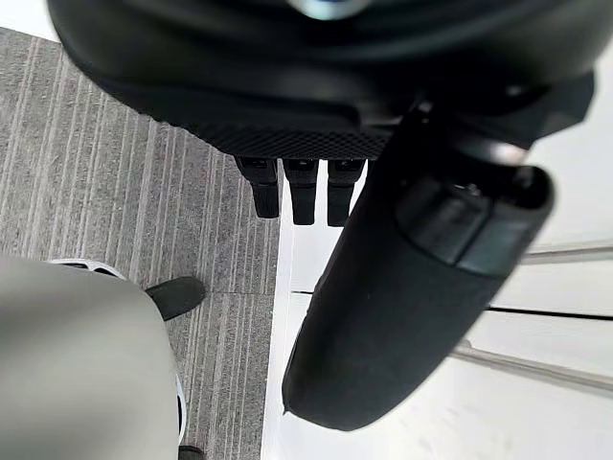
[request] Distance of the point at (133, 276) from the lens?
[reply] 56.6 cm
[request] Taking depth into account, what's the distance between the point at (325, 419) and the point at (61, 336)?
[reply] 13.7 cm
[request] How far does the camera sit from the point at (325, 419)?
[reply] 6.9 cm
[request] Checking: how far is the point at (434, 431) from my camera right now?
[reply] 24.5 cm
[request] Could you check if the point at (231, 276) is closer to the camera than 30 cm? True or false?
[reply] false
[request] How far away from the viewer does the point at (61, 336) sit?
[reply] 13.2 cm
